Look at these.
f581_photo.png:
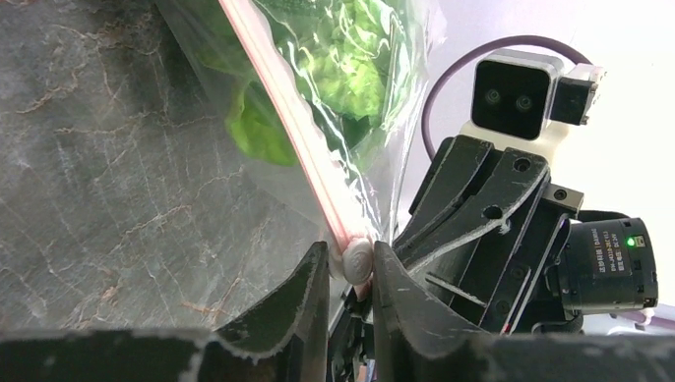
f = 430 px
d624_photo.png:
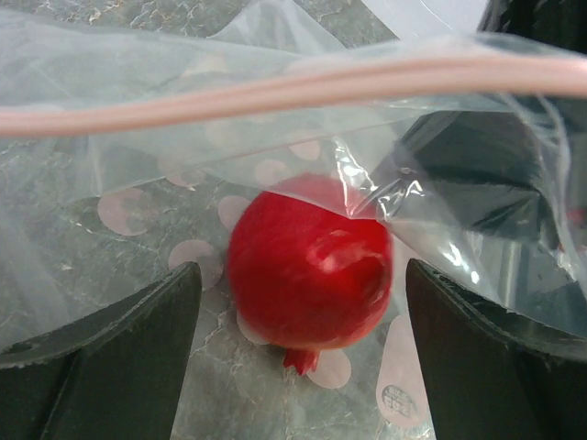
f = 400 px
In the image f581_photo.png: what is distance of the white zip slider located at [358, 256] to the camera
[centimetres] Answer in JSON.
{"value_cm": 13.7}
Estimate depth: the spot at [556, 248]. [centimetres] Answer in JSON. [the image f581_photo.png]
{"value_cm": 25.6}
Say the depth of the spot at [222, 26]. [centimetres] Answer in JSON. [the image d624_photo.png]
{"value_cm": 30.3}
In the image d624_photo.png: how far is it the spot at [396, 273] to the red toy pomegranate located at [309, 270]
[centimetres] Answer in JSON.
{"value_cm": 12.4}
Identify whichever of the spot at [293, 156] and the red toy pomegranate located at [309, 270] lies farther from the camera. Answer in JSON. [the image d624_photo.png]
{"value": "spot at [293, 156]"}
